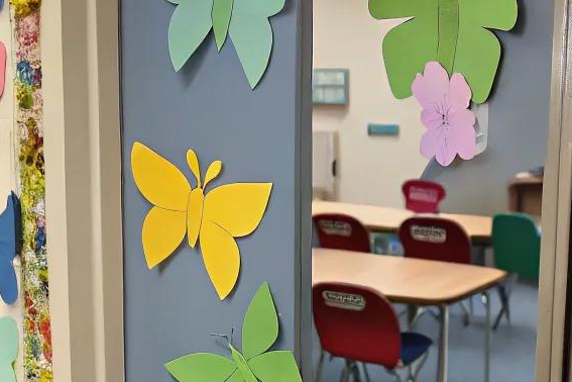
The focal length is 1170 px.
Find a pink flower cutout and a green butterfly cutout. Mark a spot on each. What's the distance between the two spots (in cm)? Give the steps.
Pink flower cutout: at (445, 115), depth ≈ 187.0 cm
Green butterfly cutout: at (443, 22), depth ≈ 186.0 cm
Offset across the image ≈ 14.6 cm
Depth offset = 187.0 - 186.0 = 1.0 cm
Straight-line distance = √(offset across the image² + depth offset²) = √(14.6² + 1.0²) = 14.6 cm
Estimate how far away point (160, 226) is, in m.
2.260
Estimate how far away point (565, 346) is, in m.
1.787
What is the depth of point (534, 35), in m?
1.777
